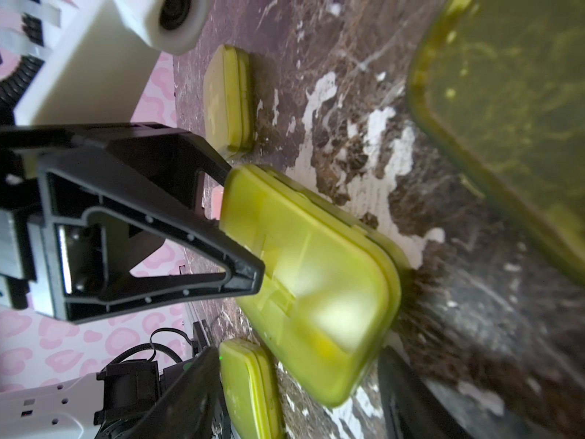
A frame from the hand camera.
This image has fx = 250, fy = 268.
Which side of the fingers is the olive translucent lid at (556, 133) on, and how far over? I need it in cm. 5.5 right
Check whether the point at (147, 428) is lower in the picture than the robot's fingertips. yes
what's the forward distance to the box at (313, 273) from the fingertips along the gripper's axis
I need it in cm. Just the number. 1.5
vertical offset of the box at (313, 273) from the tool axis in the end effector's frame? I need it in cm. 2.7 up
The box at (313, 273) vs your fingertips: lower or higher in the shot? higher
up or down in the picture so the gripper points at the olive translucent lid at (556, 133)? up
